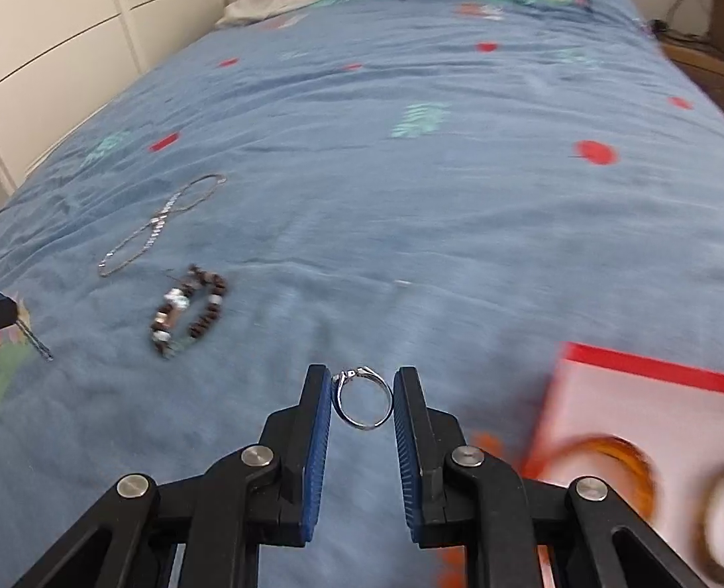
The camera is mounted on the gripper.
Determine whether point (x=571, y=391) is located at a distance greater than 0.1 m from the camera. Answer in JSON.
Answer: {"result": true}
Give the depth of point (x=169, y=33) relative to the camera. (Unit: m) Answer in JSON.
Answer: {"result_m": 1.333}
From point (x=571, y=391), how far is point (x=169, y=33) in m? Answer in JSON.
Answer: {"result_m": 1.863}
